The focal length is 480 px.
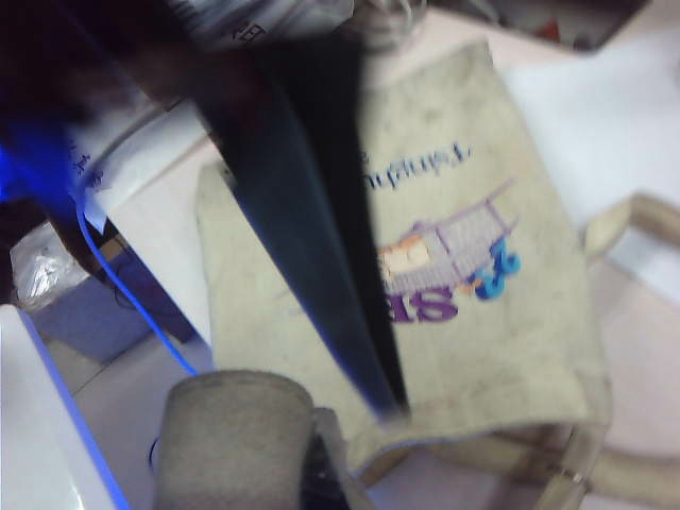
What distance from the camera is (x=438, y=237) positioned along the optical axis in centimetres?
38.8

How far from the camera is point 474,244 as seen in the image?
1.228ft

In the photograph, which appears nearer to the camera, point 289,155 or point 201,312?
point 289,155

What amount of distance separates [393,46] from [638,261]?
1.208ft

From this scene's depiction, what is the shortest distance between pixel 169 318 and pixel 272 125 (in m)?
1.279

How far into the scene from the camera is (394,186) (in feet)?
1.405

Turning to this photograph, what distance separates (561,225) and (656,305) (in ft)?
0.266

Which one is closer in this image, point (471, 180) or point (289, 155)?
point (289, 155)

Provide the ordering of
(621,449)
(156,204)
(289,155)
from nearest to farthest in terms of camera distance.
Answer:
1. (289,155)
2. (621,449)
3. (156,204)

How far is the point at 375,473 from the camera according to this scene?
31.9 centimetres

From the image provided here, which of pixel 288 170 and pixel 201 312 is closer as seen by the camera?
pixel 288 170

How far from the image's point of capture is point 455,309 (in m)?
0.364

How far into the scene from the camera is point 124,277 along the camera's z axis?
1140 mm

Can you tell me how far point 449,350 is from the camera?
351mm

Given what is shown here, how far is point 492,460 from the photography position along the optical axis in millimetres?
304

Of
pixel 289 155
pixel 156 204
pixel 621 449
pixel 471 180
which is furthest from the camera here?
pixel 156 204

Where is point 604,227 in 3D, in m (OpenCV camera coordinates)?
(0.175, -0.017, 0.329)

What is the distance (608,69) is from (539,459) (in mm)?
366

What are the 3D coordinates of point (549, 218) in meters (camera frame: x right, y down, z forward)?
(0.149, -0.026, 0.355)

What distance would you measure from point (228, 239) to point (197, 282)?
0.052 metres

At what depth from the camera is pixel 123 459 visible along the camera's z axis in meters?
1.208

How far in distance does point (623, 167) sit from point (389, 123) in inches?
7.99

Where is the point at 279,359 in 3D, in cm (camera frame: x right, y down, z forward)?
(-5.3, 8.5, 38.6)
